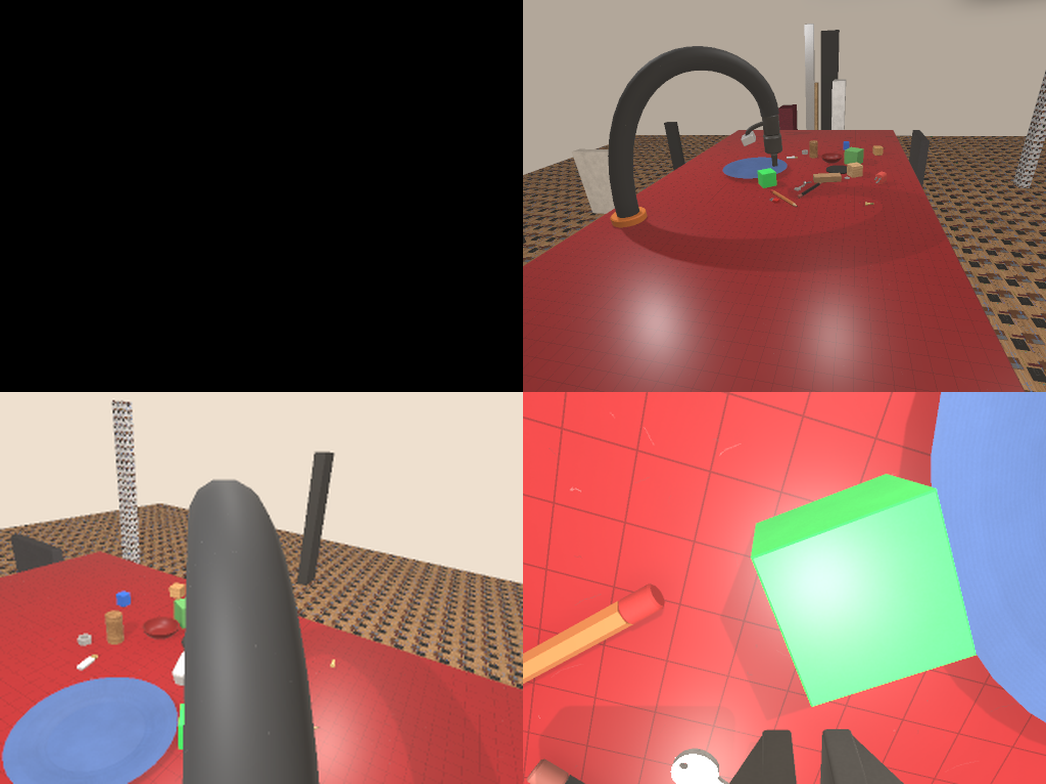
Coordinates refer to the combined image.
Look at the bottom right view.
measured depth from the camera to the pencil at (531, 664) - 16 centimeters
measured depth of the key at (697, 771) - 19 centimeters
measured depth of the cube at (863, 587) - 11 centimeters
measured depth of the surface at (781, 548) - 11 centimeters
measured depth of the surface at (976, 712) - 19 centimeters
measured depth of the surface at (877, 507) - 11 centimeters
